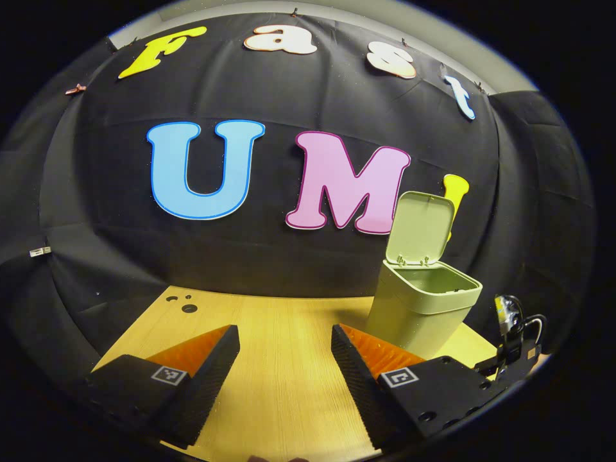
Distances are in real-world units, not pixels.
point (290, 129) distance from point (267, 356)	24.7 inches
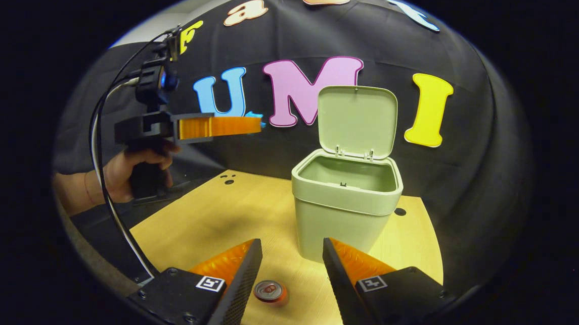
point (297, 267) distance from point (186, 159)	36.6 inches
